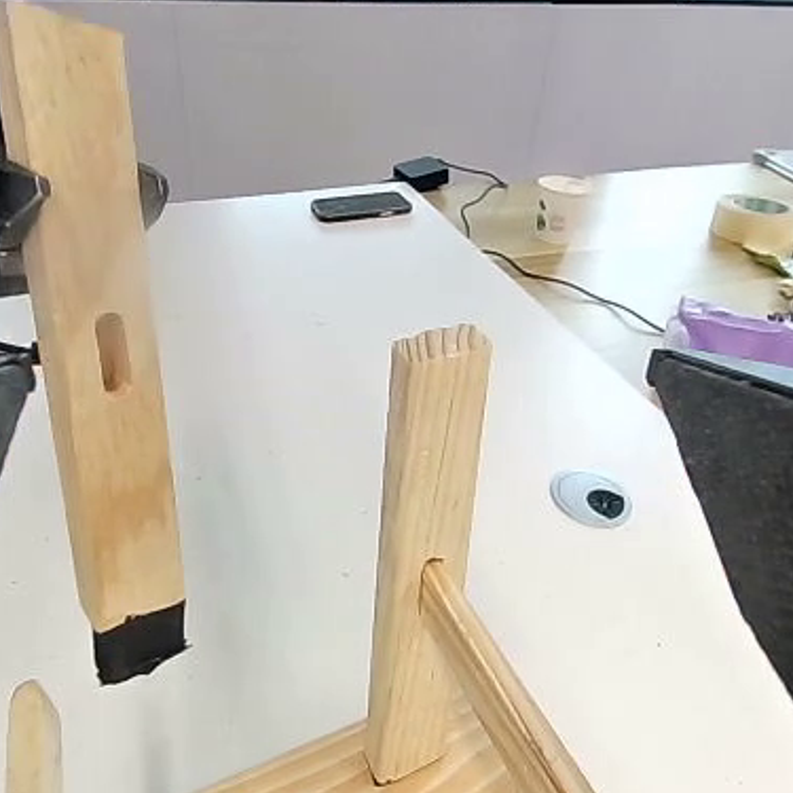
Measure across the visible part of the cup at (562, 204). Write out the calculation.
True size ≈ 10.7 cm
Endpoints: (558, 246), (565, 177)
Size in the image = √((565 − 558)² + (246 − 177)²) = 69 px
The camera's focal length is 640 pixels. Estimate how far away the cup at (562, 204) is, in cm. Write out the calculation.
Depth = focal length × true size ÷ size in the image = 640 × 10.7 ÷ 69 = 99.2 cm
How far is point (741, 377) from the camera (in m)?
0.079
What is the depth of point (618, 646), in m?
0.397
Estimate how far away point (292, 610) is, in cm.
41.2
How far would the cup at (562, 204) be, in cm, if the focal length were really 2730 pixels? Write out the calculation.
Depth = focal length × true size ÷ size in the image = 2730 × 10.7 ÷ 69 = 423.3 cm
